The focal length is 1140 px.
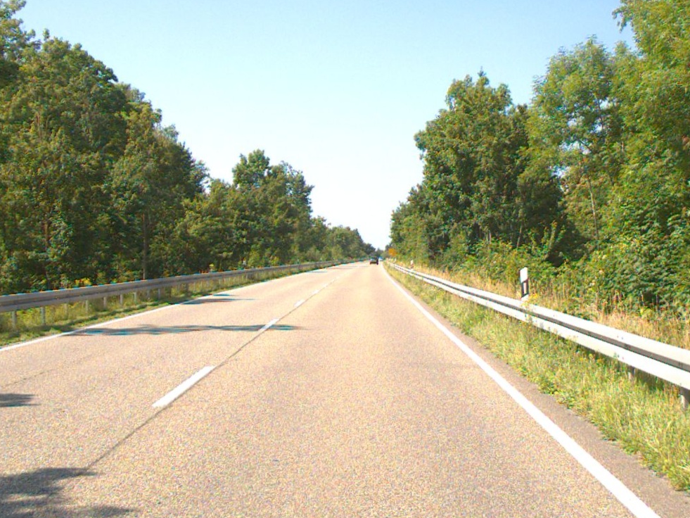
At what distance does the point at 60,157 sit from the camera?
1695 inches

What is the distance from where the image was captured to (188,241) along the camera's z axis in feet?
233

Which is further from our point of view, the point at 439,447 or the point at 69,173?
the point at 69,173

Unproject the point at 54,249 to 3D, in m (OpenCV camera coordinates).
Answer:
(-10.96, -0.33, 43.40)

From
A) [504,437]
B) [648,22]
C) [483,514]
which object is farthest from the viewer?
[648,22]

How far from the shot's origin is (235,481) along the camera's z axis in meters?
7.93

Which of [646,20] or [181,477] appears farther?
[646,20]

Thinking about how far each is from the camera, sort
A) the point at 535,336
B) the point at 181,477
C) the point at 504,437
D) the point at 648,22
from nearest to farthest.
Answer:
the point at 181,477 → the point at 504,437 → the point at 535,336 → the point at 648,22

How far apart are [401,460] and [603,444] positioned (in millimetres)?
1868

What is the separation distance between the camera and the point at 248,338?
21585mm

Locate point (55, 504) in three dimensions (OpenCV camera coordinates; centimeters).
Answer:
(-180, 145, 715)

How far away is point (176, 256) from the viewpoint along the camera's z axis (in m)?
70.7

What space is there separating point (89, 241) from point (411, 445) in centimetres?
3685

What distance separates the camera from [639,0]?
21.3m

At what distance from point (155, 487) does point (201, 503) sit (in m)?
0.60

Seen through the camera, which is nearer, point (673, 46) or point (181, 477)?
point (181, 477)

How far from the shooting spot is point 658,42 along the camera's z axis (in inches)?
787

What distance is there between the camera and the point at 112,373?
15.1 m

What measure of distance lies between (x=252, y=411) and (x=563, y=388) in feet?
11.6

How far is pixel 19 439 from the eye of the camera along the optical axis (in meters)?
9.72

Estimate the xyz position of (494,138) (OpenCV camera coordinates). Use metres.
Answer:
(7.22, -5.55, 54.67)

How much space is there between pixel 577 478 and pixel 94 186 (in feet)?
130

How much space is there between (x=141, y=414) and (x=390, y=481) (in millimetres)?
4046
